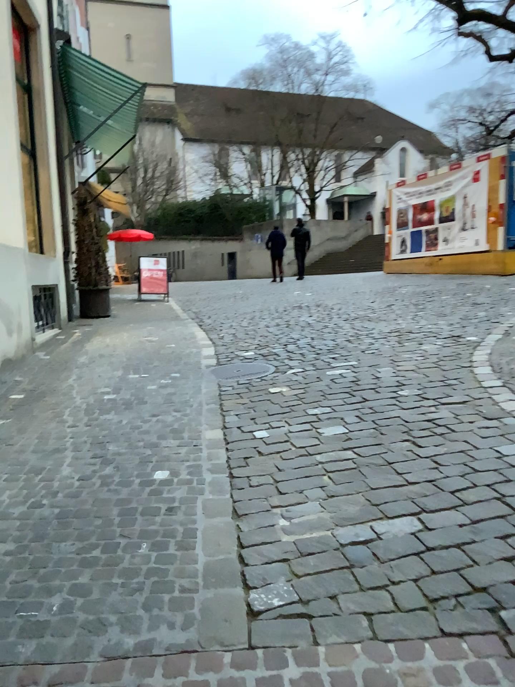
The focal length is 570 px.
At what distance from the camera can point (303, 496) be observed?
2.80m

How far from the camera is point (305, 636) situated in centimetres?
183

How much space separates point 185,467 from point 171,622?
132cm

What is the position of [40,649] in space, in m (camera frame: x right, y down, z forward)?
(-0.68, 0.99, 1.80)

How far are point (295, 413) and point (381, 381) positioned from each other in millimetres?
1061

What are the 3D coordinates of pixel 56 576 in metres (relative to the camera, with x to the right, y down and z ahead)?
(-0.77, 0.92, 2.18)

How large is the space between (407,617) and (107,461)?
197 centimetres

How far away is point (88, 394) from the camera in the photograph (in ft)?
15.4

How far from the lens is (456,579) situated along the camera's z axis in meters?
2.09

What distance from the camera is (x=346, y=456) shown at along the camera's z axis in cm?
327

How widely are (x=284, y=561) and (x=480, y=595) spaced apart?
72 cm

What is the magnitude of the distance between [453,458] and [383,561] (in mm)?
1120

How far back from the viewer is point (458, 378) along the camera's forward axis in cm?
473

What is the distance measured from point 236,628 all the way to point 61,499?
1.33m

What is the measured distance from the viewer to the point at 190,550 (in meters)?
2.35

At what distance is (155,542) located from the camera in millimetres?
2412

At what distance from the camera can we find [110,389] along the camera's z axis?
15.8ft

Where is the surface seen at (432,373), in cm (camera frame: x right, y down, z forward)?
(153, 32, 495)
